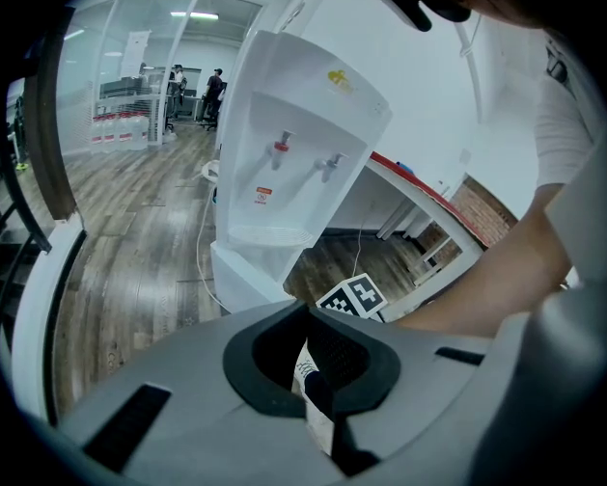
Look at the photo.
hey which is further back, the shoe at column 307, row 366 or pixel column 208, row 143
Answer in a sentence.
Between the shoe at column 307, row 366 and pixel column 208, row 143, the more distant from the lens is pixel column 208, row 143.

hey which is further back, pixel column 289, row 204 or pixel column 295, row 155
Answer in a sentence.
Between pixel column 289, row 204 and pixel column 295, row 155, the more distant from the lens is pixel column 289, row 204.

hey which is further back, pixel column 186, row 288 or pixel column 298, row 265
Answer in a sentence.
Between pixel column 186, row 288 and pixel column 298, row 265, the more distant from the lens is pixel column 298, row 265.

